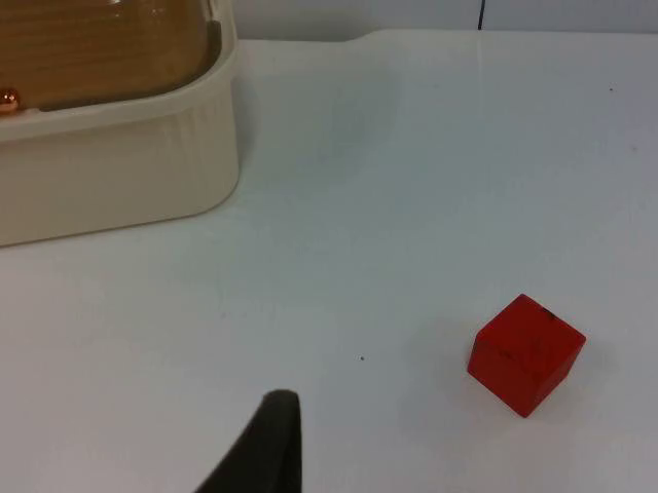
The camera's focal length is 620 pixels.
Input: distance from the surface at x=355, y=401 to the red block @ x=524, y=354 (inches)? Reply in plain English.
Output: Best guess: 4.6 inches.
Input: Compute the depth of the red block @ x=524, y=354 in camera coordinates. In inches, please. Reply in plain English.
Output: Maybe 15.5 inches.
Input: Distance from the surface at x=255, y=307 to the surface at x=176, y=387 (inches)? Reply in plain English.
Output: Roughly 3.3 inches.
Input: How far off is the surface at x=408, y=432 from whoever took this picture (inches)? Reply in plain English.
Output: Depth: 16.2 inches.
